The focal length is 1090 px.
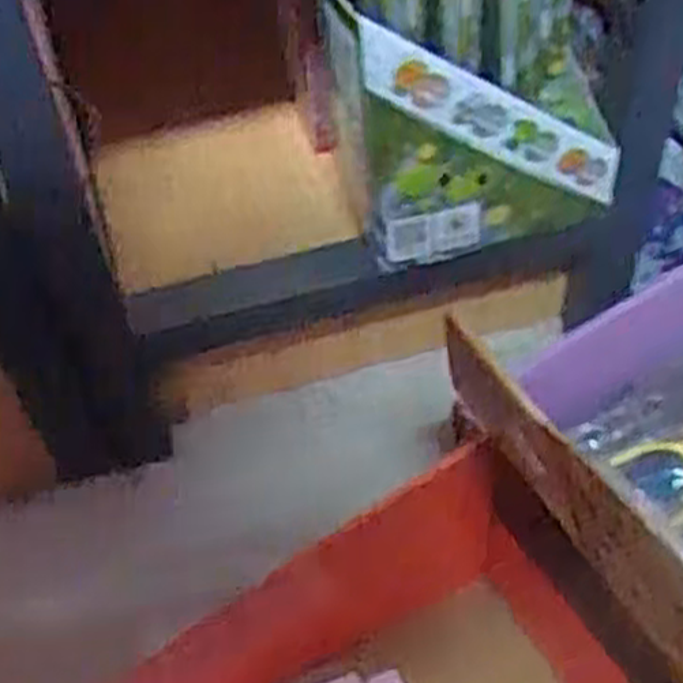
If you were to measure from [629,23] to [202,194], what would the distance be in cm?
26.8

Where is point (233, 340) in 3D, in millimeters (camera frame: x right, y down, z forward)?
(-63, 0, 646)

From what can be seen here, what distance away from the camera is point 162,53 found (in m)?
0.667

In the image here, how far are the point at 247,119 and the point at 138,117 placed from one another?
126 mm

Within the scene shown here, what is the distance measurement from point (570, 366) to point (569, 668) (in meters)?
0.162

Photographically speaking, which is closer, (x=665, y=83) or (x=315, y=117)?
(x=665, y=83)

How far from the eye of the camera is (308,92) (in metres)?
0.652

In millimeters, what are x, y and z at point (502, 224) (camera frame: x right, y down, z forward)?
(88, -63, 603)

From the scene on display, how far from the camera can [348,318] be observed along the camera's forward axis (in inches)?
25.85

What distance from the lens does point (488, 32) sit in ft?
1.756

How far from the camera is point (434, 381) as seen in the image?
64.0cm

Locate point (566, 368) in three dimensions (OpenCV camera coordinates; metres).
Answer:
(0.122, 0.015, 0.590)

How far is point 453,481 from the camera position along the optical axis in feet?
1.820

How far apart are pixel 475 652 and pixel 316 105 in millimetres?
326

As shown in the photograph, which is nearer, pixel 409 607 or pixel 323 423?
pixel 409 607

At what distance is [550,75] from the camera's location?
58.7 centimetres

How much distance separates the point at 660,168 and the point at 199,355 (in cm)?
28.2

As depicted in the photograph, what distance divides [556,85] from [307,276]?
167mm

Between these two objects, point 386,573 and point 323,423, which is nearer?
point 386,573

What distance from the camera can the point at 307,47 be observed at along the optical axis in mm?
609

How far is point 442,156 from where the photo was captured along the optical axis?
0.553m
